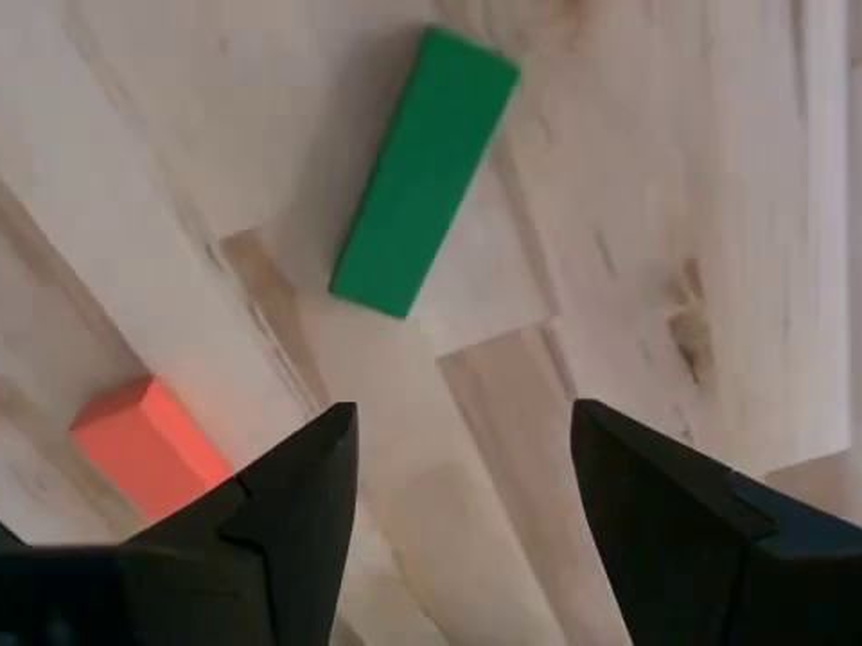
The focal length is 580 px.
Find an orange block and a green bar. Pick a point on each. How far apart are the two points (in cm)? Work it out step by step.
Orange block: at (149, 442), depth ≈ 19.2 cm
Green bar: at (424, 173), depth ≈ 15.3 cm
Difference across the image ≈ 12.0 cm
Depth difference = 19.2 - 15.3 = 3.9 cm
Total distance = √(difference across the image² + depth difference²) = √(12.0² + 3.9²) = 12.6 cm
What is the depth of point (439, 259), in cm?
18.0
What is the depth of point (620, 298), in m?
0.191
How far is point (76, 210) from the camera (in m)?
0.165
